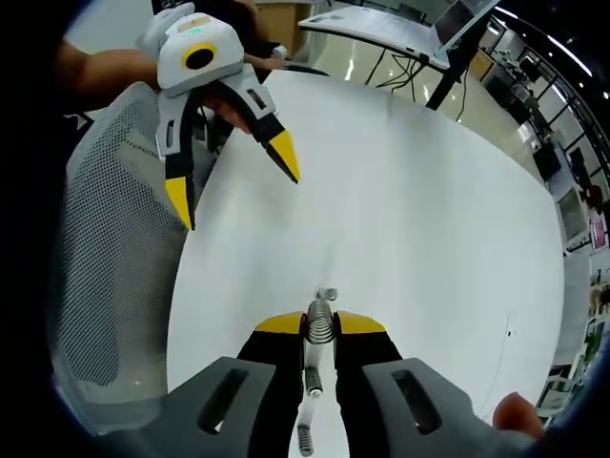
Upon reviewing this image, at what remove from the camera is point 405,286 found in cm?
23.0

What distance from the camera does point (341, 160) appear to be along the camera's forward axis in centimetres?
28.2

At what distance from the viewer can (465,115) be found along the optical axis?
165.5 cm

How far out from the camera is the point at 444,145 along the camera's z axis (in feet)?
1.075

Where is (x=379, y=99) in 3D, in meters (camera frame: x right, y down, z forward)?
(0.138, -0.263, 0.349)

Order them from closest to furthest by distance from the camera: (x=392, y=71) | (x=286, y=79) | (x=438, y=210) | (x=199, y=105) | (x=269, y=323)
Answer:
(x=269, y=323)
(x=199, y=105)
(x=438, y=210)
(x=286, y=79)
(x=392, y=71)

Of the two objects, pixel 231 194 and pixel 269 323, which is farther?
pixel 231 194

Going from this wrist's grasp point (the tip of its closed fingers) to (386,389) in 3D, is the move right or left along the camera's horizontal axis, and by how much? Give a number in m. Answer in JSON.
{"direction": "right", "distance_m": 0.017}

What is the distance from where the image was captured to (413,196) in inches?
10.85

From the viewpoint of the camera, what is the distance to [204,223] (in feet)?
0.764

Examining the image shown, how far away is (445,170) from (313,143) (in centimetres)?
24.4

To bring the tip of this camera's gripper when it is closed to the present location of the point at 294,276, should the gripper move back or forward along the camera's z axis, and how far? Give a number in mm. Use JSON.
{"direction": "forward", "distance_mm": 98}

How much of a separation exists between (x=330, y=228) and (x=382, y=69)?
1924 mm

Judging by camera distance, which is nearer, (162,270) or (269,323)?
(269,323)

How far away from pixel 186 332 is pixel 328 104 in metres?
0.421

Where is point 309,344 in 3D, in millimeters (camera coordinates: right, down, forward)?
(-5, 134, 199)

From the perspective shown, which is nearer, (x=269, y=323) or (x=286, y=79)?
(x=269, y=323)

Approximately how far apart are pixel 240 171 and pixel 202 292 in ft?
0.550

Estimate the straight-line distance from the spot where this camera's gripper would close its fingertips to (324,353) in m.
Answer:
0.110

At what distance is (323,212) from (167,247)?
0.747 ft

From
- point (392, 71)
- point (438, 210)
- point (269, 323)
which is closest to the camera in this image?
point (269, 323)

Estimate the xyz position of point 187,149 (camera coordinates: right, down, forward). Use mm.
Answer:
(-114, -68, 147)

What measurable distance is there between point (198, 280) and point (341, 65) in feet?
7.188

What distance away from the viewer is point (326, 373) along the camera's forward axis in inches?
7.39

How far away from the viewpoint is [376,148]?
0.298 metres

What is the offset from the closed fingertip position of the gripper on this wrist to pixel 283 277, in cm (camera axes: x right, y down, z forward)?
(-3.8, -0.3, 9.7)

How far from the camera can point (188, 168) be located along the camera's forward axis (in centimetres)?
14.4
